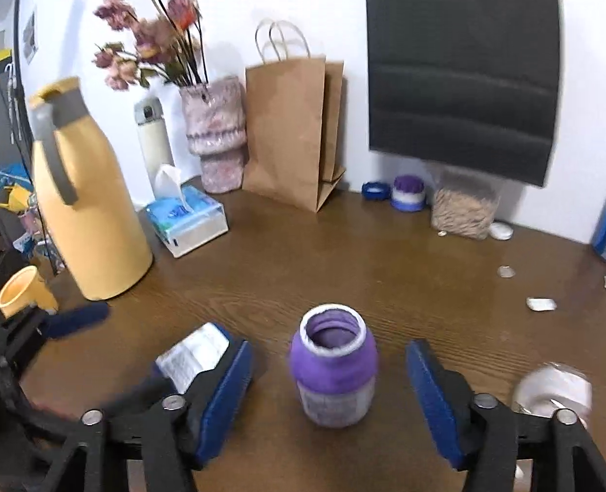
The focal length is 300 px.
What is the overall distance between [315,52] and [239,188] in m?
0.324

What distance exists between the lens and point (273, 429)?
0.219m

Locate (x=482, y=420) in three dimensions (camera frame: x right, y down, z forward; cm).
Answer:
(4.6, 4.5, 5.8)

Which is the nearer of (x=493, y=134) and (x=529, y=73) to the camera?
(x=529, y=73)

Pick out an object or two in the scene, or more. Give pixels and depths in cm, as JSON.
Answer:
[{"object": "upright purple cup", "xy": [335, 366], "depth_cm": 17.3}, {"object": "paper bag", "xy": [292, 132], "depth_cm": 49.0}, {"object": "yellow jug", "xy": [84, 205], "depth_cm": 30.4}]

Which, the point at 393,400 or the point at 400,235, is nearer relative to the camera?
the point at 393,400

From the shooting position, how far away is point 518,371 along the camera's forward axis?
22.5cm

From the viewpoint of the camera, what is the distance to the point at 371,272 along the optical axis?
37.6 centimetres

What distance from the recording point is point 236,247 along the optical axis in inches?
17.69

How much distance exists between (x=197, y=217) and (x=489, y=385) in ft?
1.445

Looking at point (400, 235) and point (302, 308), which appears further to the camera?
point (400, 235)

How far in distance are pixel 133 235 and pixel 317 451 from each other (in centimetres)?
36.7

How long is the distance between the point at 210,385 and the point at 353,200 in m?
0.501

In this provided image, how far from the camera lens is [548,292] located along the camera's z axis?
0.303m

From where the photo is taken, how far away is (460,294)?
0.325 m

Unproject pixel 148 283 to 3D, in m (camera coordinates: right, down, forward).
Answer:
(-0.228, 0.052, 0.396)

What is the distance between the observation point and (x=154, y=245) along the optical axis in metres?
0.482

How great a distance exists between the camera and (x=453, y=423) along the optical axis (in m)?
0.060
